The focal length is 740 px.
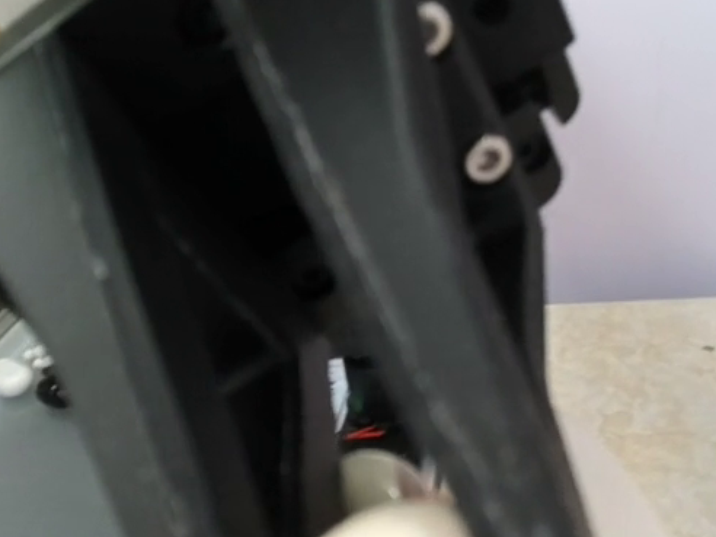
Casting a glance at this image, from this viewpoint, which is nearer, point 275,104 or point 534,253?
point 275,104

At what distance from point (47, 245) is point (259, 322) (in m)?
0.04

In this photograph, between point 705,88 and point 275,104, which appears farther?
point 705,88

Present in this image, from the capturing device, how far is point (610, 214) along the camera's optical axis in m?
0.73

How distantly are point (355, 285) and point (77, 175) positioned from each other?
3.4 centimetres

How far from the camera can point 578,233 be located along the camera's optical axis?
0.74 metres

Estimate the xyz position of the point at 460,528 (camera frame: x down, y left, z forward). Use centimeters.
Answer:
(1.8, -0.7, 4.8)

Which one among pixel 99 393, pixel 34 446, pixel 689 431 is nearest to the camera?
pixel 99 393

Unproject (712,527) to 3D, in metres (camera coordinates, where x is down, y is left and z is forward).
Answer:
(0.169, -0.234, 0.444)

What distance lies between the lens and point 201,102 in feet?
0.32

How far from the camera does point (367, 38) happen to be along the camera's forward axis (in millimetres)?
65

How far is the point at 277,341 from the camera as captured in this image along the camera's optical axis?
4.11 inches

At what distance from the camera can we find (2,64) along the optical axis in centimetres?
8.6

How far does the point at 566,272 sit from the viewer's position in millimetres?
768

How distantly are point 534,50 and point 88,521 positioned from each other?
0.55 m

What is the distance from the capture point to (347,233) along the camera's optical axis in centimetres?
5.8

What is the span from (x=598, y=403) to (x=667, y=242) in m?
0.24

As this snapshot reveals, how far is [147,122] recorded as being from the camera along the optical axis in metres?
0.10

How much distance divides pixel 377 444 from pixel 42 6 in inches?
19.70

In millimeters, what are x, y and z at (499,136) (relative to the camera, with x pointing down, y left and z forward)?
(-18, -19, 97)

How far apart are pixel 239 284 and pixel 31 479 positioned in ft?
1.95

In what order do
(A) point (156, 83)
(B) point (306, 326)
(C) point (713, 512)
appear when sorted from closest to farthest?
(A) point (156, 83), (B) point (306, 326), (C) point (713, 512)
